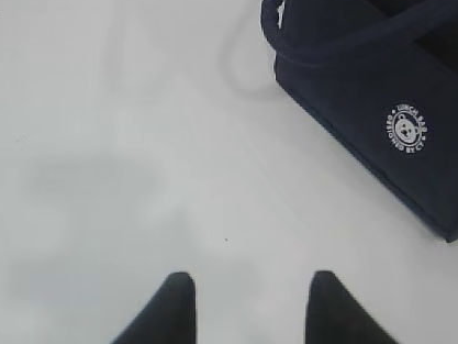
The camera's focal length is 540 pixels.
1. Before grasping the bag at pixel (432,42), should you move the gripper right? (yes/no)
yes
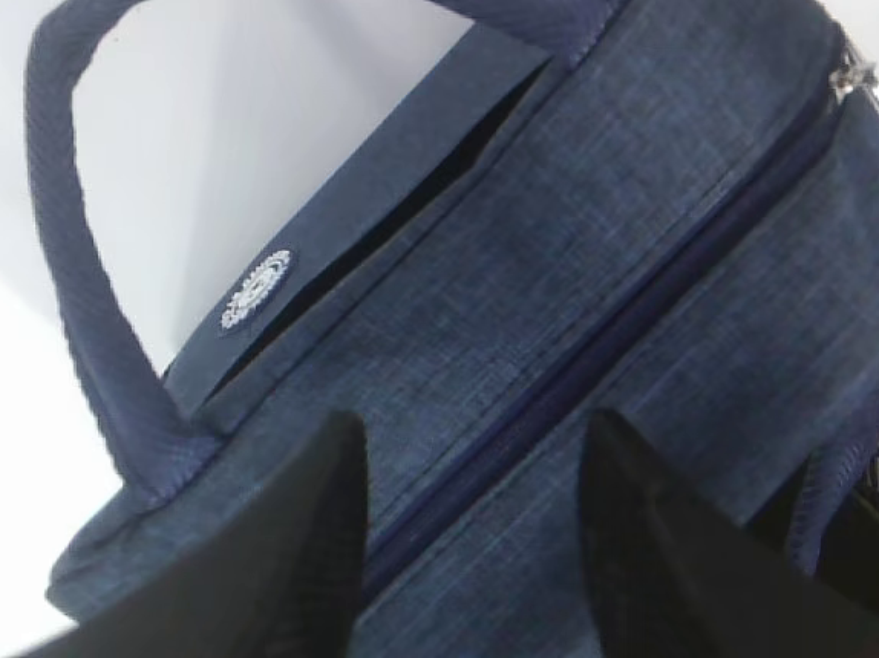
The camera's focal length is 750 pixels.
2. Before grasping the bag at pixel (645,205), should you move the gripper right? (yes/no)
yes
